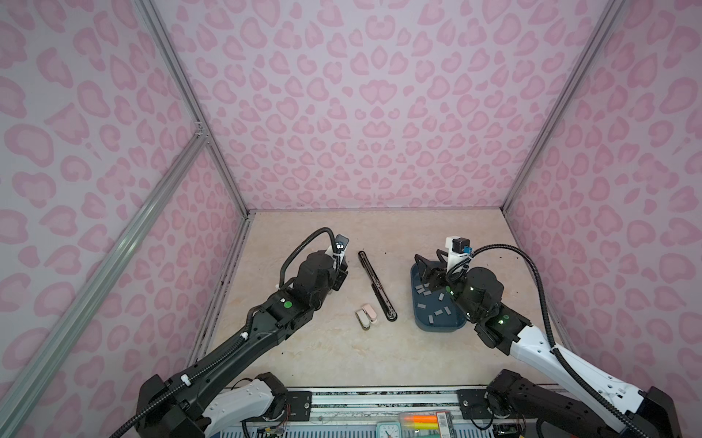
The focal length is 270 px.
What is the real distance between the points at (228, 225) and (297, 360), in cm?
64.5
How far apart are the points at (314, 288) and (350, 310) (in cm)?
40.0
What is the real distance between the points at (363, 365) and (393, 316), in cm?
18.3
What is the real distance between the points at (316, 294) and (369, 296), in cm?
42.6
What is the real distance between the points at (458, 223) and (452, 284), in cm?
61.2
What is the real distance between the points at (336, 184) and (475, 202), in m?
0.632
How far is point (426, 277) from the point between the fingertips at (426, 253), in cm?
9.7
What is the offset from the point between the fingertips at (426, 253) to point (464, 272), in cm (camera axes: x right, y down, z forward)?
8.4, 4.3, -5.4
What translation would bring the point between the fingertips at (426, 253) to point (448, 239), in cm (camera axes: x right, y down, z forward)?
2.7, -3.9, -10.2
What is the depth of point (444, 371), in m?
0.811
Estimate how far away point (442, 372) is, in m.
0.812
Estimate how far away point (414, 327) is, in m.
0.889
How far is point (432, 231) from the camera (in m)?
1.159
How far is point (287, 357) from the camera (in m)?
0.838
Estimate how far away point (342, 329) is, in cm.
89.1
